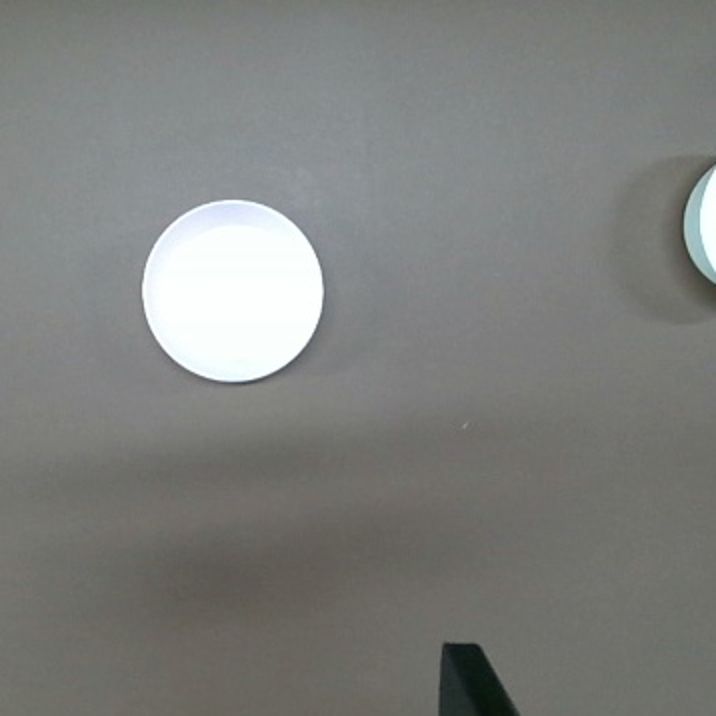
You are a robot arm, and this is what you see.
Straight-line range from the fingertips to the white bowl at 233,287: 16 inches.
